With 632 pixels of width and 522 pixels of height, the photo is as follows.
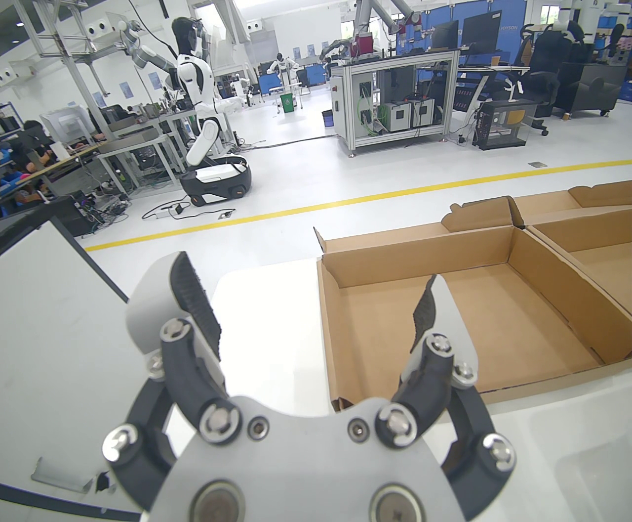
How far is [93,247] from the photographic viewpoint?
7.568 ft

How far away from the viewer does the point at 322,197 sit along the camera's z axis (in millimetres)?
2199

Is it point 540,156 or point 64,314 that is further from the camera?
point 540,156

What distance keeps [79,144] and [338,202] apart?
145.06 inches

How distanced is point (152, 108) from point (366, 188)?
3.417 meters

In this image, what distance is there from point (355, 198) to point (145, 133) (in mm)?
2895

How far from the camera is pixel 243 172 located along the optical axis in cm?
235.9

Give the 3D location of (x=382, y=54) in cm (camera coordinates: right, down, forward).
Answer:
(81.7, -230.8, 247.6)

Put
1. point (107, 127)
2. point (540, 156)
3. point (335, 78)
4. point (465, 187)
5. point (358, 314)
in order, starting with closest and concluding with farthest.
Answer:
1. point (358, 314)
2. point (465, 187)
3. point (540, 156)
4. point (335, 78)
5. point (107, 127)

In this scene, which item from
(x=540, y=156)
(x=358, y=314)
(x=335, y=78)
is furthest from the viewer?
(x=335, y=78)

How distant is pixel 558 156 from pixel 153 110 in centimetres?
489.2

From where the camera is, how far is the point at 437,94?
8.737 feet

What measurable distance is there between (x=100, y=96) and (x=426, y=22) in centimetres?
494.9

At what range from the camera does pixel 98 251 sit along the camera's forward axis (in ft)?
7.259

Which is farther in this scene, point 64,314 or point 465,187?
point 465,187

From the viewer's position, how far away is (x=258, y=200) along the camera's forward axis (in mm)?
2384

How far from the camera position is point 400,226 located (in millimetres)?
1679

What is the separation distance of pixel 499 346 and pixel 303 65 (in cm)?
694.9

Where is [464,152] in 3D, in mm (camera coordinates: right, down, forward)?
(1643, -1163, 2400)

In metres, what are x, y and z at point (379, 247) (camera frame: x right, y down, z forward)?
(0.116, -0.027, 0.382)

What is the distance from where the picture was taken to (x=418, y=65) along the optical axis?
2723 mm

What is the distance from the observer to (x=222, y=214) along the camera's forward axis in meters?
2.285

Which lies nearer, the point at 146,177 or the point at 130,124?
the point at 130,124
